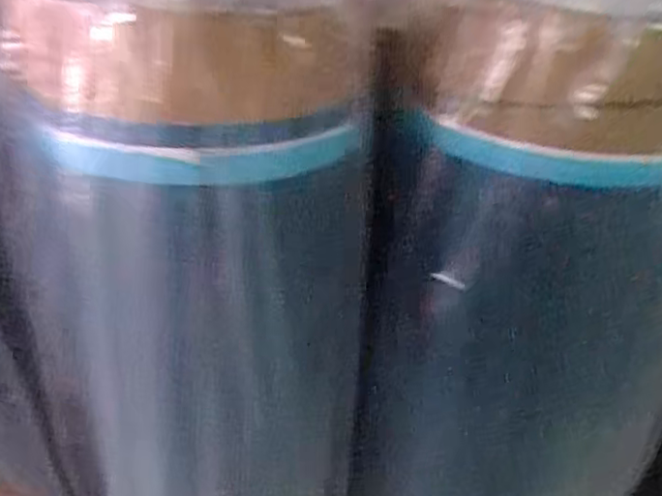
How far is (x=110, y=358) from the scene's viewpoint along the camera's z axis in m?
0.667

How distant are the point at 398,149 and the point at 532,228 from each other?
0.537 ft

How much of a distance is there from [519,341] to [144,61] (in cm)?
52.5

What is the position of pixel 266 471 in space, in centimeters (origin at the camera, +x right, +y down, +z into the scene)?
(-8.1, 27.9, 77.0)

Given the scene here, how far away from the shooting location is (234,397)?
701mm

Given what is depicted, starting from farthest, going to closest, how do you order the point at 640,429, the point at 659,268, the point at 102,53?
the point at 640,429 → the point at 659,268 → the point at 102,53

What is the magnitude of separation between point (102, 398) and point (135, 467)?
4.49 inches

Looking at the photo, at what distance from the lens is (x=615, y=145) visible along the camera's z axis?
1.994 feet

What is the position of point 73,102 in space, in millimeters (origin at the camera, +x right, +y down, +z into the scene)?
(-210, -117, 537)

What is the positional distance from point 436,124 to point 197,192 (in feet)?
0.738

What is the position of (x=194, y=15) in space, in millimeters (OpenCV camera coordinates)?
(-100, -166, 489)

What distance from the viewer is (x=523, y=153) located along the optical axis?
2.012 feet

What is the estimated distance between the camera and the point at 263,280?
624mm

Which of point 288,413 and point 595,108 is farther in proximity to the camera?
point 288,413

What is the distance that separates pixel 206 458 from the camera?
2.460 feet

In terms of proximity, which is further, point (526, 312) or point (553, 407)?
point (553, 407)

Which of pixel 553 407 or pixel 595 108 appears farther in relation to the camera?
pixel 553 407

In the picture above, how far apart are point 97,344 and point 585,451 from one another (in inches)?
26.20

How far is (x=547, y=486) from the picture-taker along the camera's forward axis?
0.920 metres

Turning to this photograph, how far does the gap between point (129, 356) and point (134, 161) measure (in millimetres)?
227

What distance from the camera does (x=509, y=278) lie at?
70.6 centimetres

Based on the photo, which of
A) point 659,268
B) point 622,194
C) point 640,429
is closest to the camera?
point 622,194

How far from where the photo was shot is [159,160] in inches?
21.40
